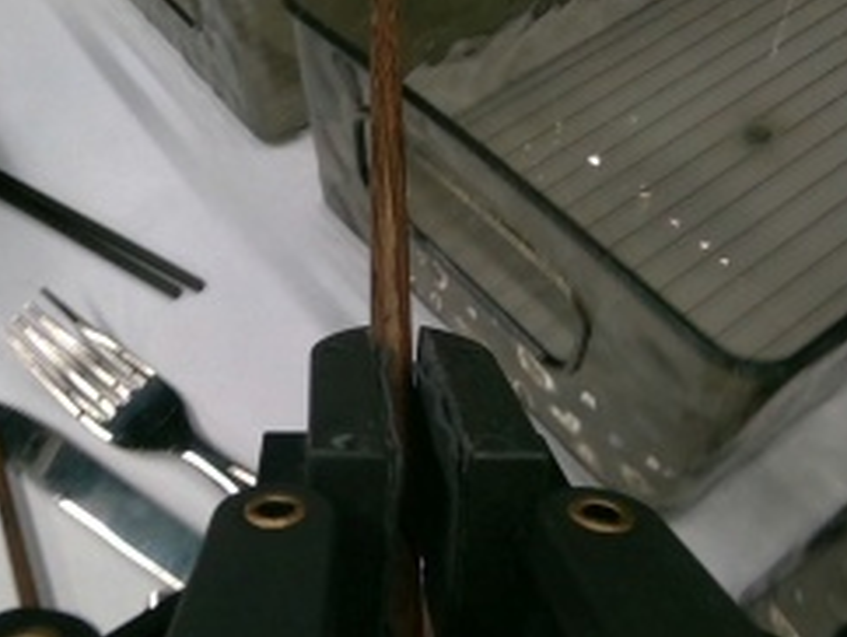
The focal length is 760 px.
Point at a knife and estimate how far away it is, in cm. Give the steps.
Location: (110, 509)
Opposite edges: (56, 502), (89, 457)
Size in the image = sqrt((89 - 56)^2 + (502 - 457)^2) = 56 px
True size: about 1.5 cm
Distance = focal length * true size / size in the image = 760 * 1.5 / 56 = 20.4 cm
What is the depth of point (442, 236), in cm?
19.7
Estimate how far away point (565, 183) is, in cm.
25.0
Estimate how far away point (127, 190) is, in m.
0.28
